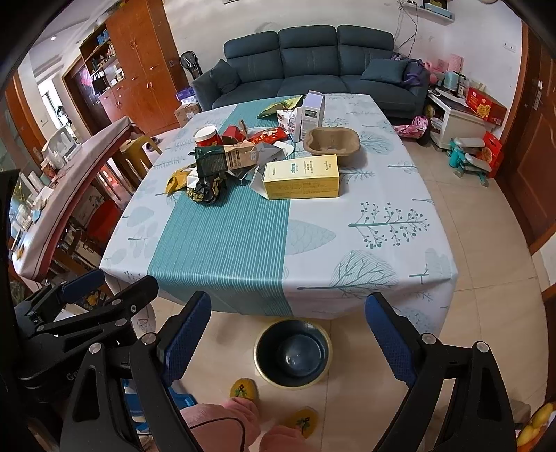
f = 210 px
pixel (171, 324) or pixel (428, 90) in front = Pixel (171, 324).
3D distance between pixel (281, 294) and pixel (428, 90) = 2106 mm.
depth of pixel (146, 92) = 1819 mm.
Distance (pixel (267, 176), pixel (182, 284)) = 212 mm.
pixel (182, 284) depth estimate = 292 mm.
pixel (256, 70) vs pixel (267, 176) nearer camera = Pixel (267, 176).
